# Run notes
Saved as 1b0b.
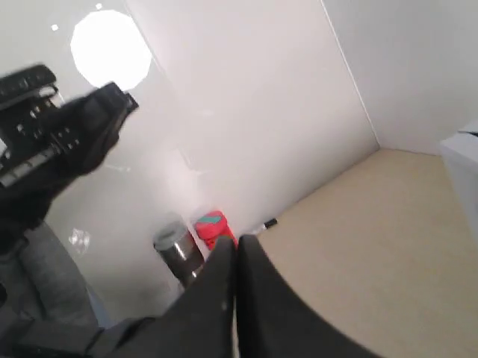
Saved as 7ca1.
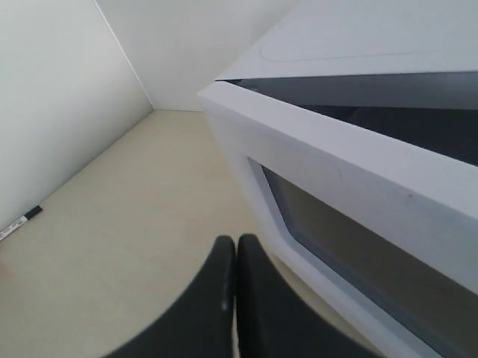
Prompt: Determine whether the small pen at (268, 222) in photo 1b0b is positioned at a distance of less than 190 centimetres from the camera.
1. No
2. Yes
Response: 2.

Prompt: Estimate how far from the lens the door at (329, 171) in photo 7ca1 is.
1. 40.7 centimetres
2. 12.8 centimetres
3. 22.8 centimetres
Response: 3.

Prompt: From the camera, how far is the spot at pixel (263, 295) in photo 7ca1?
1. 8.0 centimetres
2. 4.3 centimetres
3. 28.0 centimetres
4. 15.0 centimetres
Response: 1.

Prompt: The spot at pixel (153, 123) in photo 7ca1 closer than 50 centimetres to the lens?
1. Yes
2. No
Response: 2.

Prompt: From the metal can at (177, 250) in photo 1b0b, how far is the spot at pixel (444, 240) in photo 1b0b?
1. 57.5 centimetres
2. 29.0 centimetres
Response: 1.

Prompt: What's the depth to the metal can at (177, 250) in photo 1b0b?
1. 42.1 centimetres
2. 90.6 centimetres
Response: 2.

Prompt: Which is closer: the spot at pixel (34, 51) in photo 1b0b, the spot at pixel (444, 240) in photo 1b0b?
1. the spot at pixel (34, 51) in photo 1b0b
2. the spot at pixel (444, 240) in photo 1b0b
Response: 2.

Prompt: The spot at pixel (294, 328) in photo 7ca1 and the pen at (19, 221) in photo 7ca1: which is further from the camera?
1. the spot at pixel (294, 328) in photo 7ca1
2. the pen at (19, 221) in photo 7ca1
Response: 2.

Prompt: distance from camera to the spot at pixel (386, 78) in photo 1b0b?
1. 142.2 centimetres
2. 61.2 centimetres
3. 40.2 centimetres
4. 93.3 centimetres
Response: 4.

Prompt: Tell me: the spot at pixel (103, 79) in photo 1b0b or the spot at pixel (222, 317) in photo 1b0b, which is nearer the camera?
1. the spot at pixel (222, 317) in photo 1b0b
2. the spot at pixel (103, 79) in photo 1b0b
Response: 1.

